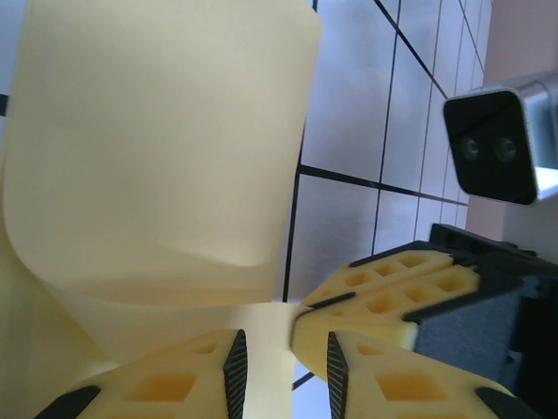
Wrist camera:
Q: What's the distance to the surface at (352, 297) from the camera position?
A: 12.9 cm
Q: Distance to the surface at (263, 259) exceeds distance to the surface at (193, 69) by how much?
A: 3.7 cm
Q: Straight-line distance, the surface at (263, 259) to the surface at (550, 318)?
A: 9.9 cm
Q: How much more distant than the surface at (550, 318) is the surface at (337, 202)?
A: 7.1 cm
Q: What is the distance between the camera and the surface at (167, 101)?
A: 9.9 cm
